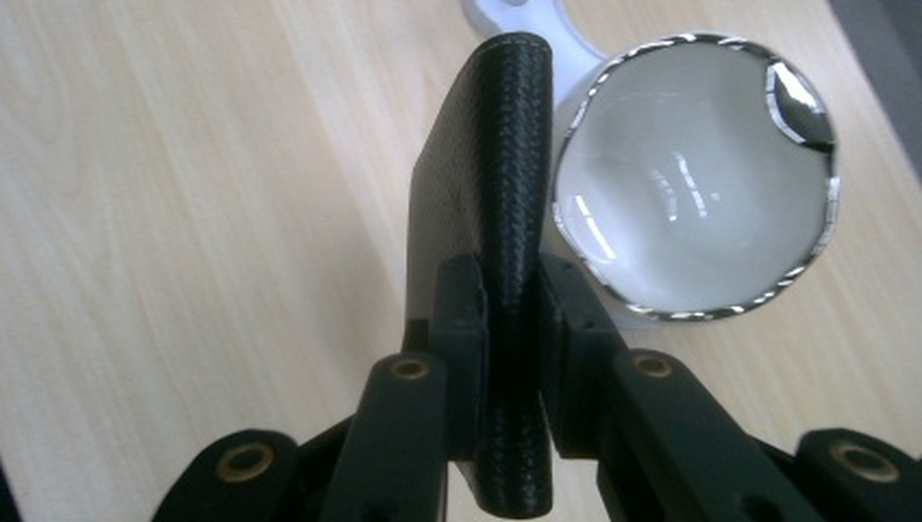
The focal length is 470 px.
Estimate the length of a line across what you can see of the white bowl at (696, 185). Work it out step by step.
True span ≈ 12.3 cm
Edges: (695, 33), (695, 320)
Span in pixels = 320 - 33 = 287 px
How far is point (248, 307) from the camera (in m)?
0.243
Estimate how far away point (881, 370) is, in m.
0.333
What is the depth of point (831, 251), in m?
0.340
